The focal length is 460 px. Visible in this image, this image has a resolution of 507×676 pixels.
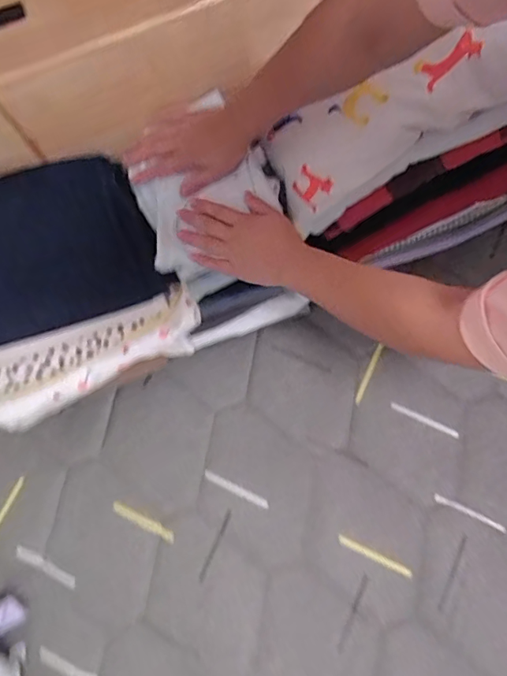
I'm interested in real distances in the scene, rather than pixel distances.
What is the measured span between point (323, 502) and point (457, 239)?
1.595 ft

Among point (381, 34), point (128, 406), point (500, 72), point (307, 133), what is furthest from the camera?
point (128, 406)

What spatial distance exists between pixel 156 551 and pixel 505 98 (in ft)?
2.501

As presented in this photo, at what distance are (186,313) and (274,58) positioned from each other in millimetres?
320

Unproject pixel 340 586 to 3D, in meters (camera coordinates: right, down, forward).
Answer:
(0.130, 0.371, 0.662)

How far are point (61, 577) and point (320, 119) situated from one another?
0.741 metres

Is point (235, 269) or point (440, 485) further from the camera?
point (440, 485)

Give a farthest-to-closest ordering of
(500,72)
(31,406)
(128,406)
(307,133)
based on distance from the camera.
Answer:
(128,406)
(31,406)
(307,133)
(500,72)

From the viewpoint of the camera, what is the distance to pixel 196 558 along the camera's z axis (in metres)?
0.693

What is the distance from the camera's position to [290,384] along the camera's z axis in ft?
2.450

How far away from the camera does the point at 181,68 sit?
58.0cm

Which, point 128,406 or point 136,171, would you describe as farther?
point 128,406

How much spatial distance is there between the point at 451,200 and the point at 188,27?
0.381 meters

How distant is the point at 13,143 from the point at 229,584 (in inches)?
25.78

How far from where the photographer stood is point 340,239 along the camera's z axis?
646mm

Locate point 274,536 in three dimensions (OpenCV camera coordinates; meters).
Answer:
(0.033, 0.304, 0.691)

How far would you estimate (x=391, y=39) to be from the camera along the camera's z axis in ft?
1.284

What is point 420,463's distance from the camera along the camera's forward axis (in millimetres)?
694

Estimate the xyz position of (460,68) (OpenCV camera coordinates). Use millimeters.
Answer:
(221, -286, 493)

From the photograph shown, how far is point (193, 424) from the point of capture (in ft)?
2.467

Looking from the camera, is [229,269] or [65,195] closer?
[229,269]

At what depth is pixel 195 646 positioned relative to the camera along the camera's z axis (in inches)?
25.75

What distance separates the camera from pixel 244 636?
65.4 centimetres
